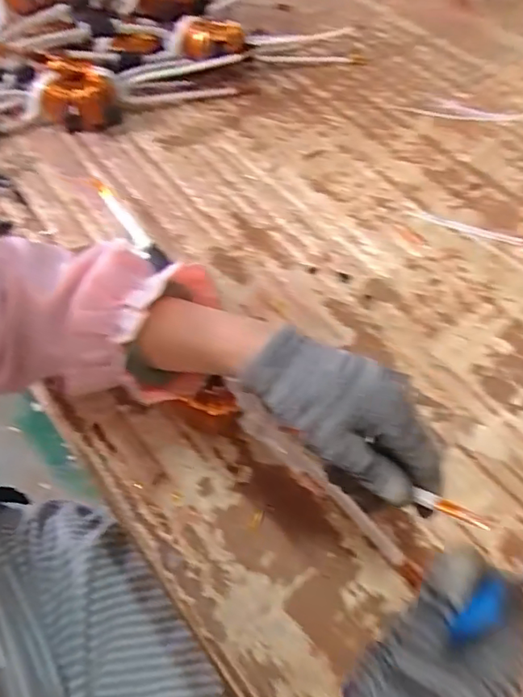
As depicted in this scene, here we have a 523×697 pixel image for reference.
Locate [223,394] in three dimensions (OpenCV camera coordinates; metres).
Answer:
(-0.027, 0.032, 0.392)

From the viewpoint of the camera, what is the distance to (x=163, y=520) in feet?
1.27

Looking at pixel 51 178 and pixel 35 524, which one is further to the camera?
pixel 51 178

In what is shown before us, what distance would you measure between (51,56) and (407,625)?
0.64 m

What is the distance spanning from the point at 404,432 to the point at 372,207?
33.0 cm

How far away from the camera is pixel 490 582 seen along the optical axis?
0.923ft

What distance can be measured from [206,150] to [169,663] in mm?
504

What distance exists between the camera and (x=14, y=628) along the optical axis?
0.43 m

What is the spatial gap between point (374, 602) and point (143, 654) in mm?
222

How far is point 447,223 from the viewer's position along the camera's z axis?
0.56m

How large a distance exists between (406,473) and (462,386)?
0.17 meters

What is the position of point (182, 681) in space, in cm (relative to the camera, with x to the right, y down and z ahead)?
(-6.6, 27.8, 46.2)

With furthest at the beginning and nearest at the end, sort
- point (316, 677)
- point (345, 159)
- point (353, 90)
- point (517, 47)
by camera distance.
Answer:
point (517, 47), point (353, 90), point (345, 159), point (316, 677)

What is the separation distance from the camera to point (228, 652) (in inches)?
13.44

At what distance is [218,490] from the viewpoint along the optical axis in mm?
399

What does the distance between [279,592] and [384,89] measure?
1.959 ft

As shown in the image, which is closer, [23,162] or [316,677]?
[316,677]

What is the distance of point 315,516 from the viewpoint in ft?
1.28

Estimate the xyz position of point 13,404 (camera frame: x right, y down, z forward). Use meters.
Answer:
(-0.505, 0.114, 1.129)

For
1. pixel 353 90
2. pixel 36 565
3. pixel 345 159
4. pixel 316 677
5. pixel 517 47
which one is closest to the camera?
pixel 316 677

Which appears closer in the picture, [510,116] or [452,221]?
[452,221]

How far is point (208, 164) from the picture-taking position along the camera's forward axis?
598mm

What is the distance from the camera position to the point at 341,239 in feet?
1.79
